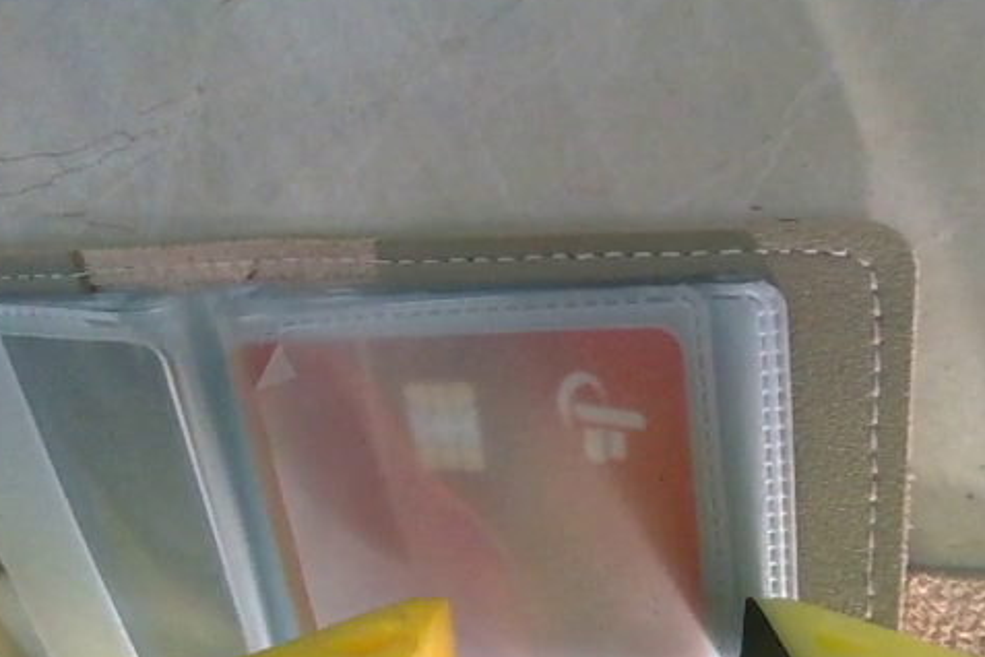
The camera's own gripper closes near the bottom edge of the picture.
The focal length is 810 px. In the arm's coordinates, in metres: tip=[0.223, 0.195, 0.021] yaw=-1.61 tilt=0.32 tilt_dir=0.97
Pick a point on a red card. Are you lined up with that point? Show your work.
Red card: at (492, 455)
Where the gripper would land: (612, 612)
Offset right in the image ≈ -0.014 m
Offset up in the image ≈ 0.020 m
Image right, in the arm's axes = (cos(yaw), sin(yaw)) = (cos(-1.61), sin(-1.61)) = (-0.039, -0.999)
Image up, in the arm's axes = (-sin(yaw), cos(yaw)) = (0.999, -0.039)
Move = offset right × image right + offset up × image up = -0.014 × (-0.039, -0.999) + 0.020 × (0.999, -0.039) = (0.021, 0.013) m
New position = tip + move = (0.223, 0.195) + (0.021, 0.013) = (0.244, 0.208) m
Distance to move = √(0.021² + 0.013²) = 0.025 m
Lined up (within 0.02 m)? 0.025 ≥ 0.02, so no
